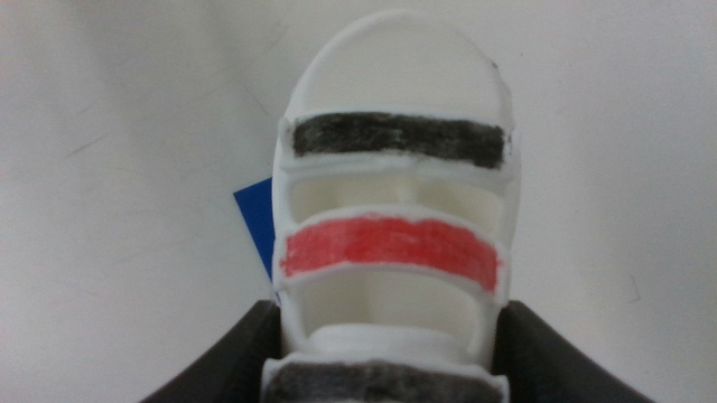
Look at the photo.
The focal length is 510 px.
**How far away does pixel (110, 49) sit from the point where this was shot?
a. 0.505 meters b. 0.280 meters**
b. 0.280 meters

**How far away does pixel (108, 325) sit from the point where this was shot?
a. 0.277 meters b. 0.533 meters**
a. 0.277 meters

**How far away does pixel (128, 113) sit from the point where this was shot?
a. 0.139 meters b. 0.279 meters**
b. 0.279 meters

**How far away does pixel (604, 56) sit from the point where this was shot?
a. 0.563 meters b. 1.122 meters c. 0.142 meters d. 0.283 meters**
d. 0.283 meters

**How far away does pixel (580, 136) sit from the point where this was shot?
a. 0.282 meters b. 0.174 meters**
a. 0.282 meters

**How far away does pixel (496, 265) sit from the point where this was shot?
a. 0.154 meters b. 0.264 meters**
b. 0.264 meters

